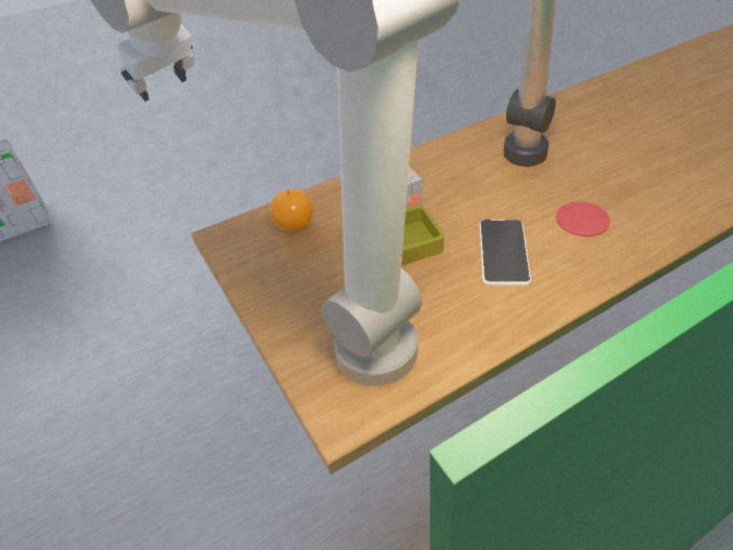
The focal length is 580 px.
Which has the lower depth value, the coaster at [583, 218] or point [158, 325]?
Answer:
the coaster at [583, 218]
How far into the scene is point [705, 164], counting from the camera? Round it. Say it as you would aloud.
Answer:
one hundred eleven centimetres
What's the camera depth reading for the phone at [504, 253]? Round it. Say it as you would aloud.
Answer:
ninety-six centimetres
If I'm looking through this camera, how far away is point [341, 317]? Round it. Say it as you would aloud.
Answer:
seventy-four centimetres
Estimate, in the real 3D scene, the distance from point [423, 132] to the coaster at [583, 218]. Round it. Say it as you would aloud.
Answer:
one hundred ninety-four centimetres
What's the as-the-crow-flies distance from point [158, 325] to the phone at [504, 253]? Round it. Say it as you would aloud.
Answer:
one hundred forty-nine centimetres
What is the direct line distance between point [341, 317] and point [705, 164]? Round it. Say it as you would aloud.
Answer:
eighty-four centimetres
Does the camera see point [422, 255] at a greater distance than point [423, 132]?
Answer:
no
